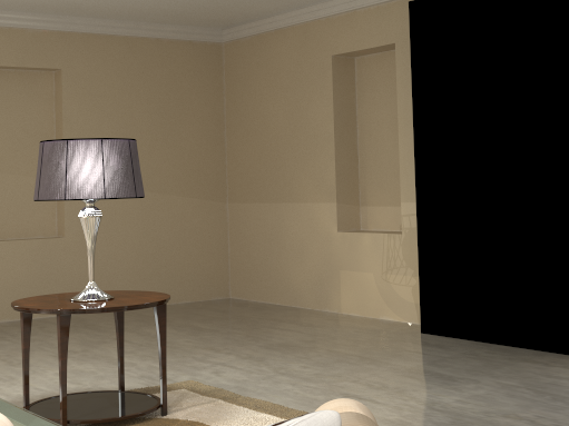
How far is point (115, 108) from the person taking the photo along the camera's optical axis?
7984 mm

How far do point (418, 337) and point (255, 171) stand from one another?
2.57m

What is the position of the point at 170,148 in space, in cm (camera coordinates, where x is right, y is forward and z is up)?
(-96, 830, 55)

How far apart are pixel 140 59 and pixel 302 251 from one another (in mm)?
2095

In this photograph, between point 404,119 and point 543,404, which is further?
point 404,119

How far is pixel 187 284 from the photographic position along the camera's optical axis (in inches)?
331

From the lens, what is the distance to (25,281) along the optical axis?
7549 mm

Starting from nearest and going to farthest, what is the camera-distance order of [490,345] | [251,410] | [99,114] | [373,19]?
[251,410], [490,345], [373,19], [99,114]

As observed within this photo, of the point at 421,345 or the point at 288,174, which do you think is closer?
the point at 421,345

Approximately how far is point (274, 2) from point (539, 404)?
4.07m

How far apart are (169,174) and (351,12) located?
7.07 ft

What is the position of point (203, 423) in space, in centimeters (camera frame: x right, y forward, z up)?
(-33, 407, -85)

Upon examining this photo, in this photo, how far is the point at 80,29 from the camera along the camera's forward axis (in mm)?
7765

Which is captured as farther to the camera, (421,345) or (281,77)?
(281,77)

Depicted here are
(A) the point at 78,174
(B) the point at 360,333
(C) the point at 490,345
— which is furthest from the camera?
(B) the point at 360,333

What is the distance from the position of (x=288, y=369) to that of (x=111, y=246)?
3106 mm

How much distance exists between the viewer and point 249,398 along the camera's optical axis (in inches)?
178

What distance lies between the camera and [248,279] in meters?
8.44

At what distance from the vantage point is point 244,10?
7.70 meters

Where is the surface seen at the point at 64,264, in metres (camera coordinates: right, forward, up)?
(-1.73, 7.74, -0.40)

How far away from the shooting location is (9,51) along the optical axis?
7.44 m

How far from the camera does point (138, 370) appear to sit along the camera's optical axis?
534 centimetres

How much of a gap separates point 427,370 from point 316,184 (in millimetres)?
2726
